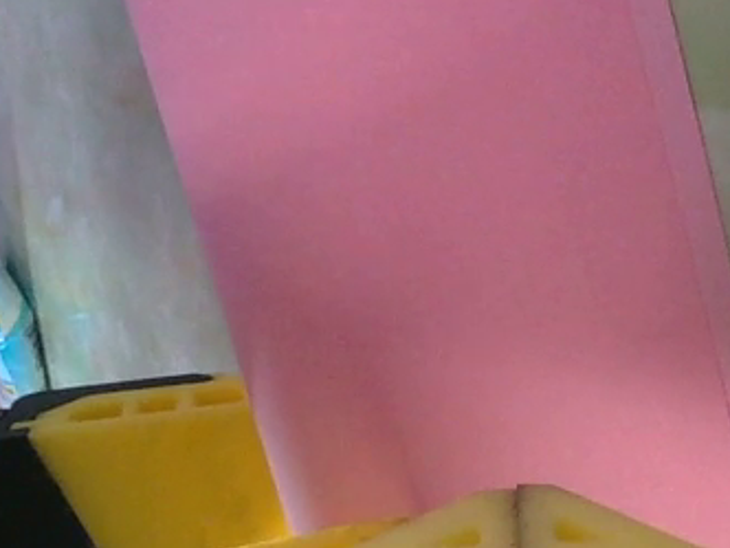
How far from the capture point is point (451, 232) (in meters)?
0.121

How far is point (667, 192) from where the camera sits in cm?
9.8

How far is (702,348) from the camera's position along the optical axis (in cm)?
10.1

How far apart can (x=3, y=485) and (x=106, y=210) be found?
0.125 meters

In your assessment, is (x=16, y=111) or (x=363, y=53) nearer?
(x=363, y=53)

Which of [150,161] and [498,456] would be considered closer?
[498,456]

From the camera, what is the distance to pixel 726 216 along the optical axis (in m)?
0.093

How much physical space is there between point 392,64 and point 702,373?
59 mm

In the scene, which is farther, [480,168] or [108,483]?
[108,483]

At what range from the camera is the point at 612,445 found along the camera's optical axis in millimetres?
114

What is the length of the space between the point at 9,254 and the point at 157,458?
0.283 meters

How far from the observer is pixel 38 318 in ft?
1.368

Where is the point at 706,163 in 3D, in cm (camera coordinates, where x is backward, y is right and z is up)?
(-9.3, 3.9, 1.2)

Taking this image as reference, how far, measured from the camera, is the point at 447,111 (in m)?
0.116

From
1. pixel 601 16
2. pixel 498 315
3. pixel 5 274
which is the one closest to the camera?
pixel 601 16

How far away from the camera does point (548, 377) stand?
0.117 meters

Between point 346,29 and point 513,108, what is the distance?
1.14 inches

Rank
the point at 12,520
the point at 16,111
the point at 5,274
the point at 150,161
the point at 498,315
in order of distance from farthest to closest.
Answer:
the point at 5,274
the point at 16,111
the point at 150,161
the point at 12,520
the point at 498,315

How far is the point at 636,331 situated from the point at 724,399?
0.014 meters

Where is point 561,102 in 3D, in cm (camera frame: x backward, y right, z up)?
(-10.5, 2.5, 2.2)

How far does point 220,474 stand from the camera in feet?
0.599

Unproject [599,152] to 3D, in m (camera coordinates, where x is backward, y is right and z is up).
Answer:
(-0.103, 0.029, 0.015)
